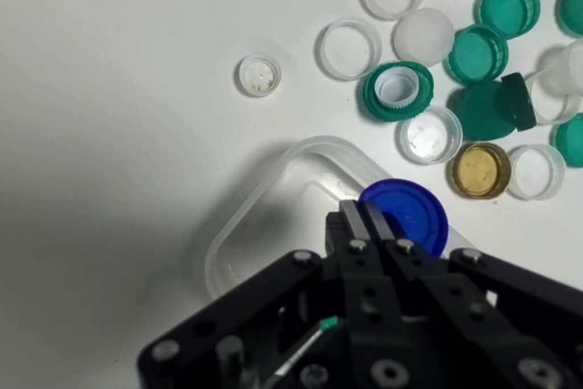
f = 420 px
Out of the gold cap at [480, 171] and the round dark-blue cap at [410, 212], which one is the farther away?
The gold cap
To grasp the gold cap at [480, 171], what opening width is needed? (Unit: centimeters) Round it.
4 cm
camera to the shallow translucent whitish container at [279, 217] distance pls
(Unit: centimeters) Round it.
27 cm
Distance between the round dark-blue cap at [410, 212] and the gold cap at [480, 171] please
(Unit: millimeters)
143 mm
